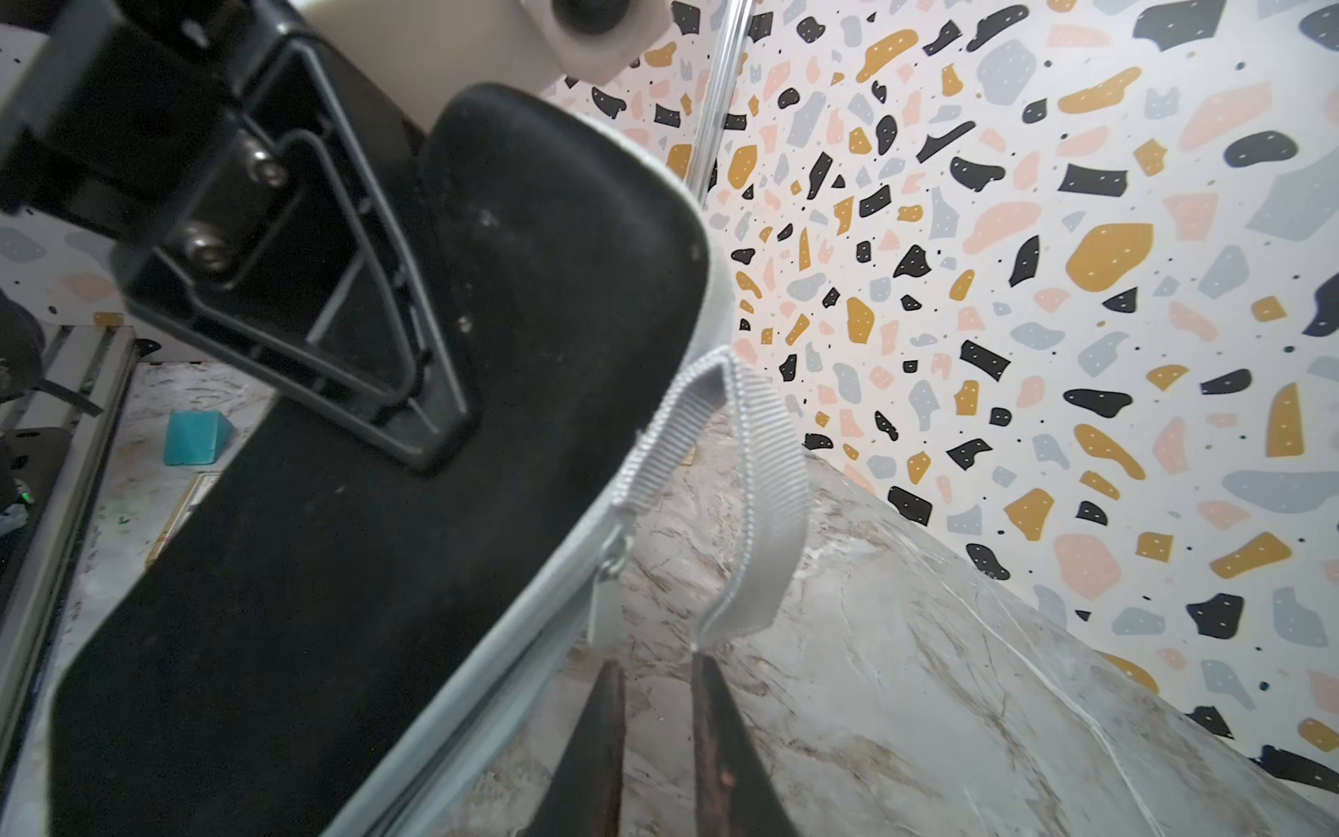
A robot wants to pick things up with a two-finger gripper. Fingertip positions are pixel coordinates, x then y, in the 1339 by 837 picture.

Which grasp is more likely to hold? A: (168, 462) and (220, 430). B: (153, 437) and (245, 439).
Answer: B

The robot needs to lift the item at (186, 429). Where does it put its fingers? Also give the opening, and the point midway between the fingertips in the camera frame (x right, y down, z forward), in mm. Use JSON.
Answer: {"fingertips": [[156, 439], [241, 439]], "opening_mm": 51, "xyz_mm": [-374, 19, 381]}

